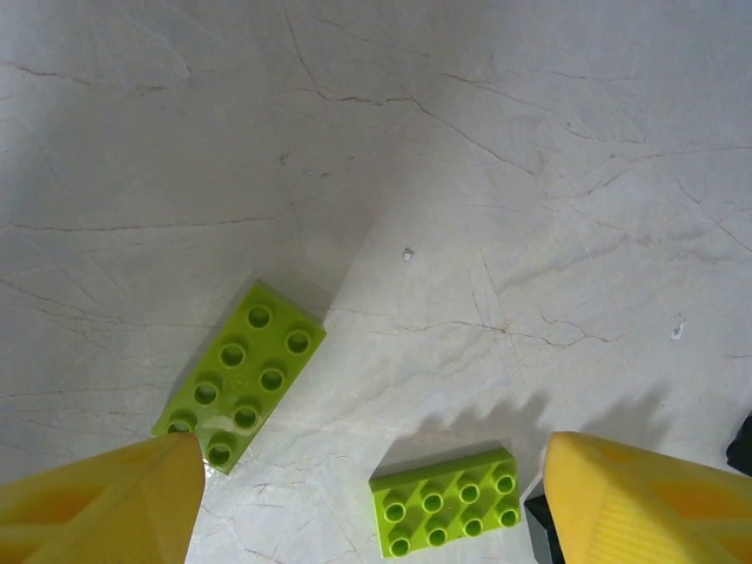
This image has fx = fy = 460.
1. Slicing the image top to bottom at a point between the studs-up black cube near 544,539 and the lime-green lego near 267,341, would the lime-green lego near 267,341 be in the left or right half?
left
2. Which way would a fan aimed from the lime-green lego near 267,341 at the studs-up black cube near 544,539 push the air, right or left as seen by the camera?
right
